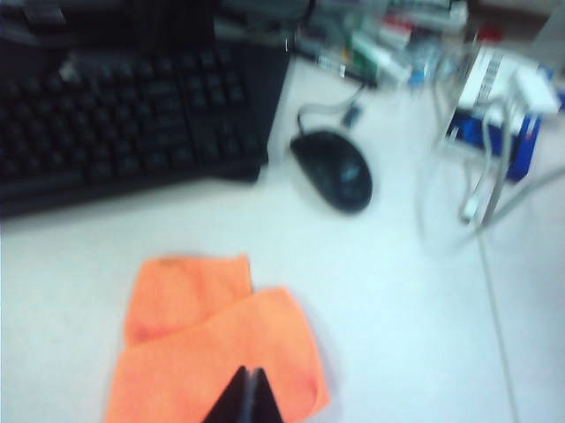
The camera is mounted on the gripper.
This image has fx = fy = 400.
### Work out how far the gripper fingertips are from the black mouse. A rough figure will do. Reply in plain English.
That's about 32 cm.

### Whether the orange rag seen at (197,325) is to the gripper's right.
No.

### How far laterally do the gripper fingers have to travel to be aligned with the black keyboard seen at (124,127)? A rough figure will do. Reply in plain English.
Estimate: 15 cm to the left.

### Tell me the distance from the camera to the orange rag seen at (197,325). A rough figure will do. Reply in plain English.
It's 32 cm away.

### Tell me how much farther the gripper must advance to line up with the black keyboard. A rough figure will do. Reply in plain English.
Approximately 31 cm.

